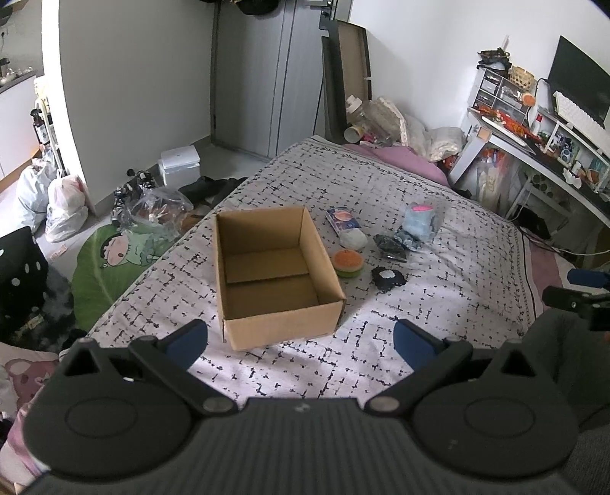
Question: Which has the lower depth value, the surface at (333, 288) or the surface at (358, 89)?
Answer: The surface at (333, 288)

Question: farther from camera: the surface at (130, 91) than the surface at (273, 329)? Return a boolean.
Answer: True

Question: Along the viewing direction, how far away is the surface at (64, 306) in cm?
Answer: 78.6cm

